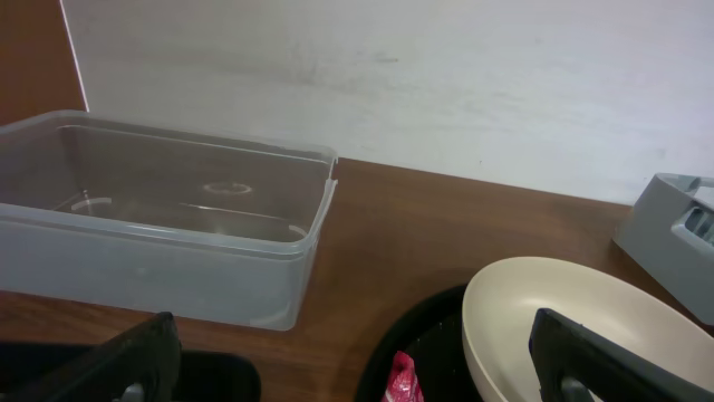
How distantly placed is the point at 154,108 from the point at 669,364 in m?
0.756

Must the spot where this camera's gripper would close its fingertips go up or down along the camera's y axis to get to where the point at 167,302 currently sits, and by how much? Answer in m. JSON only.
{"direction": "down", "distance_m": 0.045}

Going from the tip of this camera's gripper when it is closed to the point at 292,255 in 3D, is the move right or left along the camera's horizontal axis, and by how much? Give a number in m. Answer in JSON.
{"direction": "left", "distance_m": 0.042}

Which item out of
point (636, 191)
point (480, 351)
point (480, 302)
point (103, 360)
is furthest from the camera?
point (636, 191)

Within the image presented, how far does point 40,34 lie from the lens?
54.7 cm

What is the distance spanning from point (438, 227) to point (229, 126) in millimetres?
401

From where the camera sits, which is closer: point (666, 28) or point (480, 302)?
point (480, 302)

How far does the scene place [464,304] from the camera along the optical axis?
277 millimetres

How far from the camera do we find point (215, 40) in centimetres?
56.4

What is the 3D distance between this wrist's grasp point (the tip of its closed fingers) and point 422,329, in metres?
0.235

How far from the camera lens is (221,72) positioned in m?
0.587

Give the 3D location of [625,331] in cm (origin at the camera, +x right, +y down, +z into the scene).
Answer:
(23.3, 11.3, 31.3)

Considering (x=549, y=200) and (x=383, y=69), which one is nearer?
(x=383, y=69)

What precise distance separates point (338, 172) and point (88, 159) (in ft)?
1.060

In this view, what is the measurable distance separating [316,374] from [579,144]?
0.531 metres

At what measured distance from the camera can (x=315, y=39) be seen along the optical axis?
0.545 meters

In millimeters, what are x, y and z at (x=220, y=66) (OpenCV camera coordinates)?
(-223, -218, 582)

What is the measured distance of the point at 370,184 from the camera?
556 mm

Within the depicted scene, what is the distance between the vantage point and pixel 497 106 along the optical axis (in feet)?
1.830

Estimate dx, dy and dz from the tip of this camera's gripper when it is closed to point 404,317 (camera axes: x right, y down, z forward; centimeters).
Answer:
(4.1, 6.7, 21.9)

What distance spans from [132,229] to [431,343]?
0.792 feet

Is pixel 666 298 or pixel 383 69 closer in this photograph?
pixel 666 298

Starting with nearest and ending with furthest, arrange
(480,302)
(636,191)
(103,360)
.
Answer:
1. (103,360)
2. (480,302)
3. (636,191)

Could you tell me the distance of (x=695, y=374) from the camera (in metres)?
0.265

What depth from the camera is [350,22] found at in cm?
52.8

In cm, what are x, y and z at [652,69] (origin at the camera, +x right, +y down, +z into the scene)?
(41.4, -18.6, 50.6)

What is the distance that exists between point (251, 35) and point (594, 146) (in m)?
0.563
